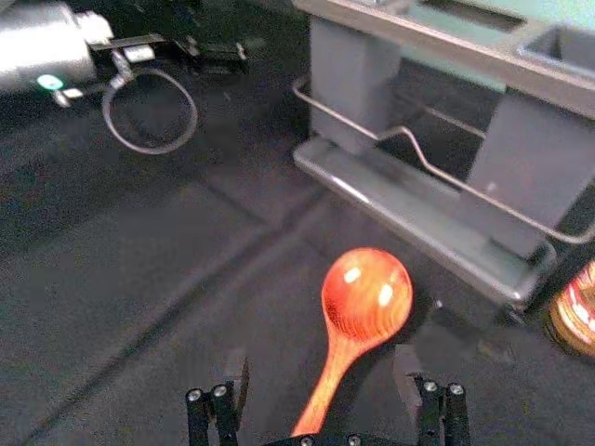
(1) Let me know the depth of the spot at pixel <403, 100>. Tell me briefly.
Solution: Somewhere near 0.445 m.
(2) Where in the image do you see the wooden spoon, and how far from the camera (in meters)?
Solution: <368, 295>, 0.269 m
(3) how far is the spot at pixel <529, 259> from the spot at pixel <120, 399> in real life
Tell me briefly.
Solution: 0.311 m or so.
